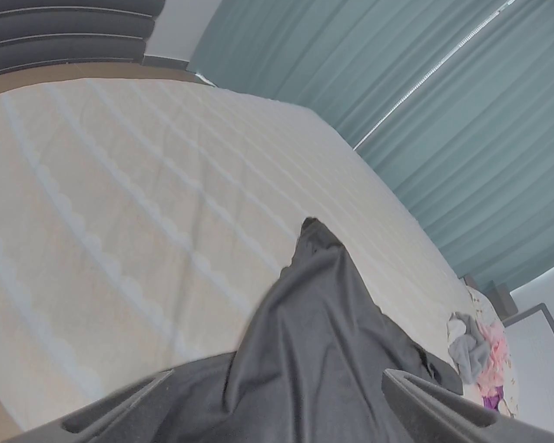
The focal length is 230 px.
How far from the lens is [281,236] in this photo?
1.094 ft

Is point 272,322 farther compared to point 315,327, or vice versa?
point 315,327

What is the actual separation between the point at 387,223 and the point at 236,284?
0.653 m

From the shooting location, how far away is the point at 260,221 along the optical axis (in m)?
0.327

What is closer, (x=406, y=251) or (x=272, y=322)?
(x=272, y=322)

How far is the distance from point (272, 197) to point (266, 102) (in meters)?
0.590

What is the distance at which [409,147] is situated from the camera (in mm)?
1357

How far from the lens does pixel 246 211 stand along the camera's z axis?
324 millimetres

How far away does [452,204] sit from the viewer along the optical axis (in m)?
1.329

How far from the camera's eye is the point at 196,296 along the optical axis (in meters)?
0.198

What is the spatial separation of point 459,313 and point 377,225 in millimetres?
445

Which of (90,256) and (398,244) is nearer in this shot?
(90,256)

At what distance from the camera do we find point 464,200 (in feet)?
4.195

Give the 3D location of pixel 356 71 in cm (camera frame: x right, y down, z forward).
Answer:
(50.4, -100.2, 133.5)

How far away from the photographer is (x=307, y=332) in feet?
0.769

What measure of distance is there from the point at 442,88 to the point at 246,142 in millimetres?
1432

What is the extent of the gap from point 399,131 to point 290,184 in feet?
4.237

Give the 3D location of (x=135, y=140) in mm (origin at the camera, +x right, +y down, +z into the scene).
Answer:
(-197, -121, 288)

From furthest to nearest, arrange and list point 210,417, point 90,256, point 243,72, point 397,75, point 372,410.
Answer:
1. point 243,72
2. point 397,75
3. point 372,410
4. point 90,256
5. point 210,417

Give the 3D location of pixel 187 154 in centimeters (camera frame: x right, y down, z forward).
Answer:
(-13.5, -10.6, 33.5)

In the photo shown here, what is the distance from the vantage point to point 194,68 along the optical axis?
181.9 cm

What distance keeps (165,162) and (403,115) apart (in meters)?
1.521

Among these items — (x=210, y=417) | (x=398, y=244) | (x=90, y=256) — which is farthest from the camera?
(x=398, y=244)
